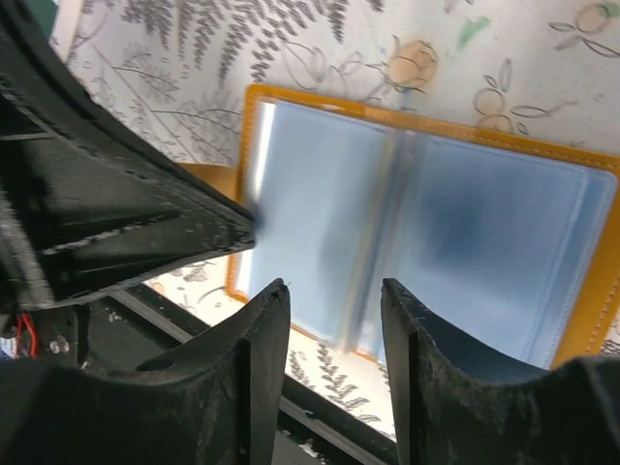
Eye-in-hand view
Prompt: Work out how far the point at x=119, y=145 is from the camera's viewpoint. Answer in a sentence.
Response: The distance between the lens and the point at x=119, y=145 is 15.0 centimeters.

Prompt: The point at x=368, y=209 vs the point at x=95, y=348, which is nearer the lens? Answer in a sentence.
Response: In the comparison between the point at x=368, y=209 and the point at x=95, y=348, the closer to the camera is the point at x=368, y=209.

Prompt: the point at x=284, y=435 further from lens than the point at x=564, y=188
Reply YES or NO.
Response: YES

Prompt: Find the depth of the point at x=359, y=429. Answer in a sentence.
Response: Looking through the camera, the point at x=359, y=429 is about 19.7 centimeters away.

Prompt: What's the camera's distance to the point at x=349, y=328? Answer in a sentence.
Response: The point at x=349, y=328 is at a depth of 17.9 centimeters.

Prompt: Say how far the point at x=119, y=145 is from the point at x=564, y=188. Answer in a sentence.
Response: A string stretched from the point at x=119, y=145 to the point at x=564, y=188 would measure 14.9 centimeters.

